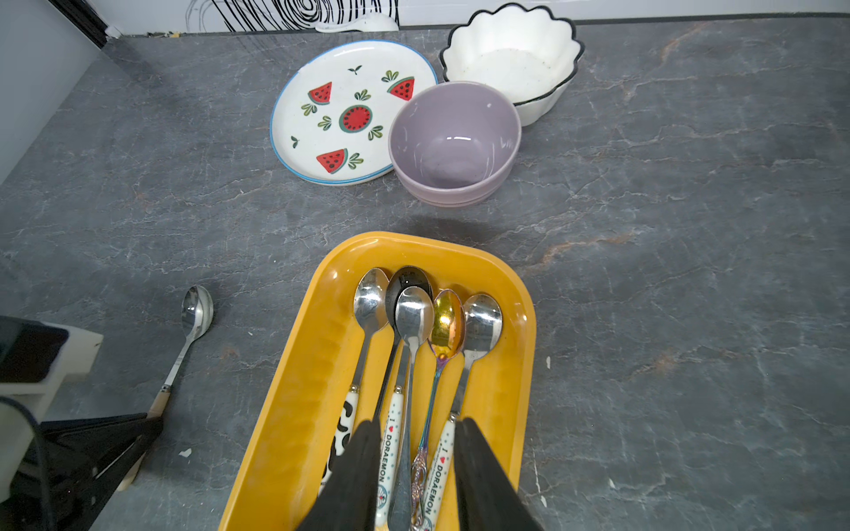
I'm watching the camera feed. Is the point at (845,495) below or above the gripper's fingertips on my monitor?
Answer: Below
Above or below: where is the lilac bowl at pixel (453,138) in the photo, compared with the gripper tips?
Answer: Above
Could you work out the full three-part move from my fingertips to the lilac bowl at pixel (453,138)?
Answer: Right 3.4 centimeters; up 6.0 centimeters; forward 25.9 centimeters
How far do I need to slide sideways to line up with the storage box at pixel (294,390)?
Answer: Left 9.2 centimeters
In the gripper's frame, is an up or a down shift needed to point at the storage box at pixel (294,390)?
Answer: Down
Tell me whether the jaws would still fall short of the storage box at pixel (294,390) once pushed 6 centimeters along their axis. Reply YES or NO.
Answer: YES
